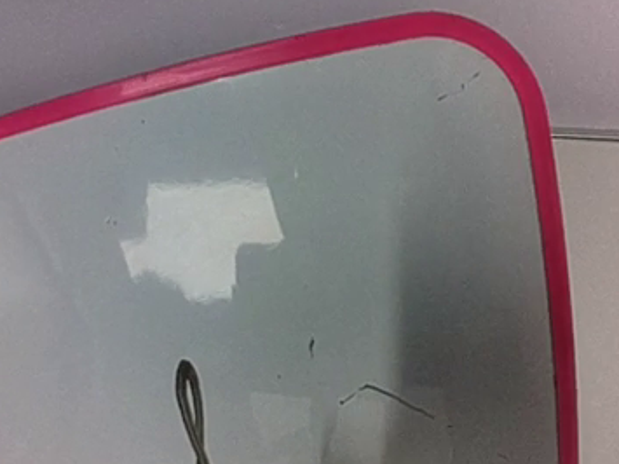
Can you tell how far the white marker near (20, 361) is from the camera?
White marker not visible
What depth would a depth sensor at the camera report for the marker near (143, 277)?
Can't see any marker
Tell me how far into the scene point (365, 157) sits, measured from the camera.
128 mm
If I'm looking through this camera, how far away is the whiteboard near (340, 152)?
128 mm
